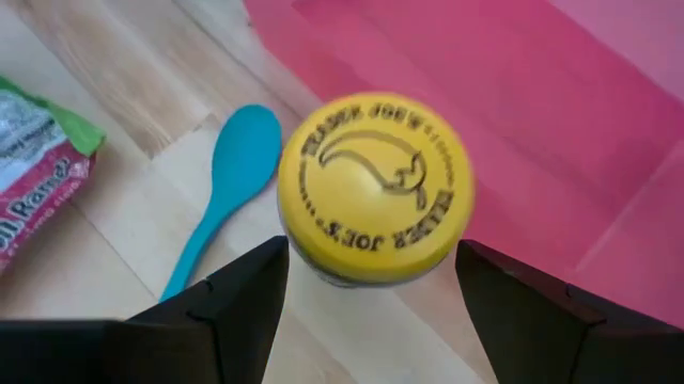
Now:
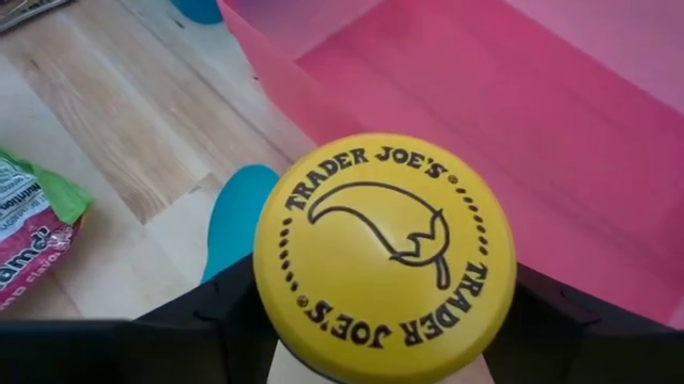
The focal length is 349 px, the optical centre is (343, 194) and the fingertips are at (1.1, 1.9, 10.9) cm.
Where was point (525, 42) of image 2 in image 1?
out of view
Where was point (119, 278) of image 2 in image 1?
[133, 206]
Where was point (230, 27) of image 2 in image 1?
out of view
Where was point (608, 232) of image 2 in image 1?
[559, 168]
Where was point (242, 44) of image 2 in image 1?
out of view
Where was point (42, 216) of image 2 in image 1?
[60, 148]
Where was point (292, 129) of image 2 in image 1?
[285, 74]
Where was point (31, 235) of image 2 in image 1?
[53, 165]
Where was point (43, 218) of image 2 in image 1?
[61, 150]
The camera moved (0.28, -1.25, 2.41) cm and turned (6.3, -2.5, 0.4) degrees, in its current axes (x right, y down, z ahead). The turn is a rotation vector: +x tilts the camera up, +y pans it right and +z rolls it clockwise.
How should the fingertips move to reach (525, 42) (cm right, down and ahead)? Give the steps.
Match in image 1: out of view, so can't triangulate
Depth ≈ 22.4 cm
Right of the camera ≈ 11.8 cm
Down from the camera ≈ -9.9 cm
Offset = (right, down, depth) − fingertips = (11.8, -9.9, 22.4) − (1.1, 1.9, 10.9) = (10.7, -11.8, 11.5) cm
Between the fingers? no
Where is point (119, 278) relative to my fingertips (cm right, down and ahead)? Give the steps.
Match in image 1: (133, 206)
Lens distortion: small
Corrected for the turn = (133, 206) rotated by (-6.3, 2.5, -0.4) degrees = (151, 245)
Disparity in y = 245 − 278 = -33 px
Pixels from centre = 245 − 194 = 51 px
Depth = (focal length × move down − pixels from centre × move ahead) / disparity = (349 × (-1.25) − 51 × 2.41) / (-33) = (-436.25 − 122.91) / (-33) = -559.16 / (-33) = 16.9 cm
Right of the camera ≈ -11.0 cm
Down from the camera ≈ 4.2 cm
Offset = (right, down, depth) − fingertips = (-11.0, 4.2, 16.9) − (1.1, 1.9, 10.9) = (-12.1, 2.3, 6.0) cm
Between the fingers? no
